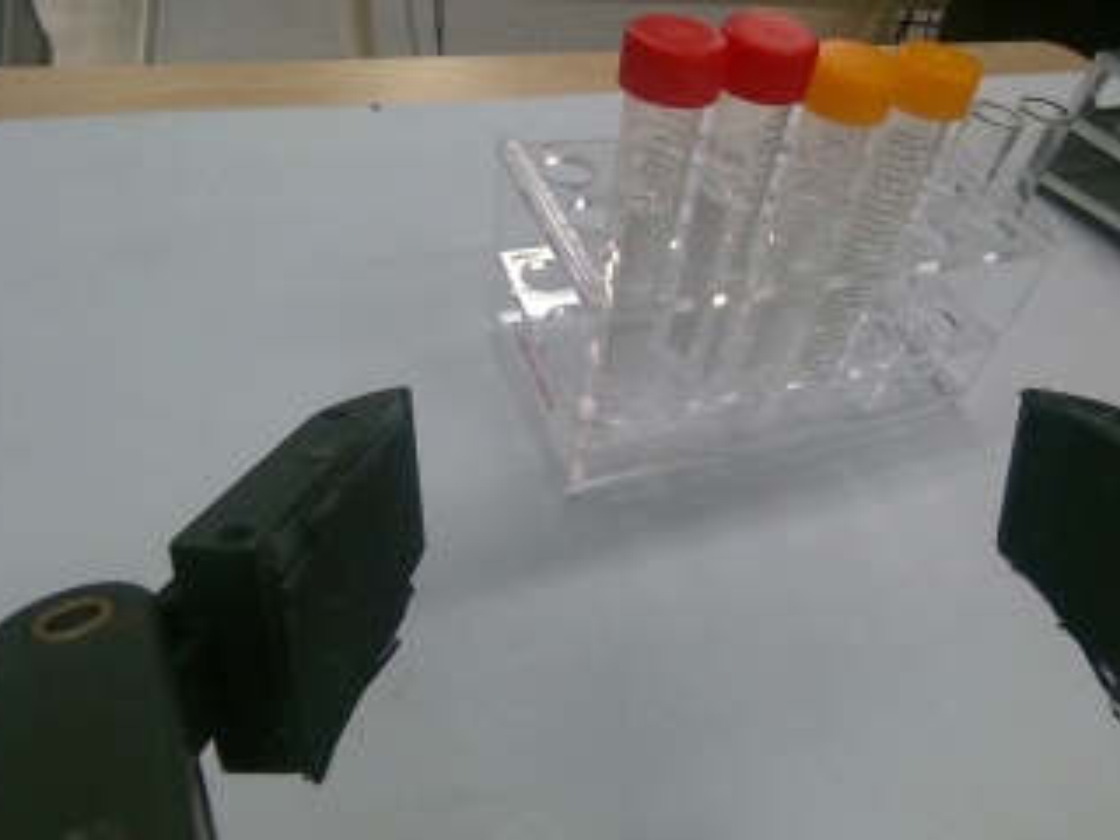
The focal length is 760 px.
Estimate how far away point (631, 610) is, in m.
0.204
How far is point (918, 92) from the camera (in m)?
0.176
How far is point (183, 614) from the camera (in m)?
0.066
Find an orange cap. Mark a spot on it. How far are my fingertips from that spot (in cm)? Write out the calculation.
Where the fingertips would meet: pixel (700, 433), depth ≈ 11.2 cm
Orange cap: pixel (939, 68), depth ≈ 17.4 cm
Forward = object depth - fingertip depth = 17.4 - 11.2 = 6.2 cm
Right of the fingertips ≈ 6.1 cm
Down from the fingertips ≈ -8.3 cm
Distance = sqrt(forward^2 + right^2 + down^2) = sqrt(6.2^2 + 6.1^2 + (-8.3)^2) = 12.0 cm
